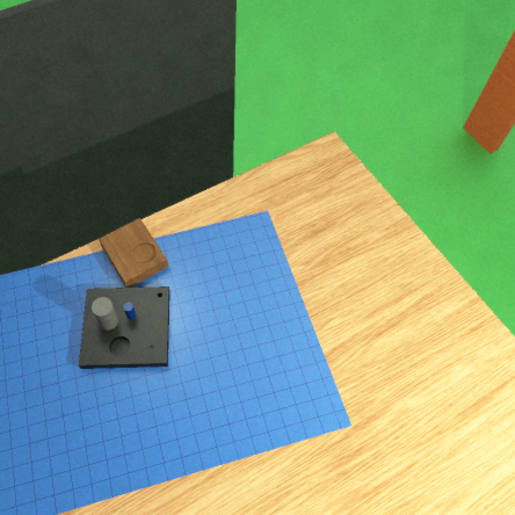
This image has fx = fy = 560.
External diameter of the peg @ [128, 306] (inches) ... 0.5
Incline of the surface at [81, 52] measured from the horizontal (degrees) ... 90
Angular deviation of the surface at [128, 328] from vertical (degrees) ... 90
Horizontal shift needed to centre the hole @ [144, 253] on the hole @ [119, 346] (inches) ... 5.5
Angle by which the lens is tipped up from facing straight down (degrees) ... 29
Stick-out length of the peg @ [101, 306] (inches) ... 1.9
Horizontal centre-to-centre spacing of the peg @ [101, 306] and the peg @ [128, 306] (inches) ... 1.2
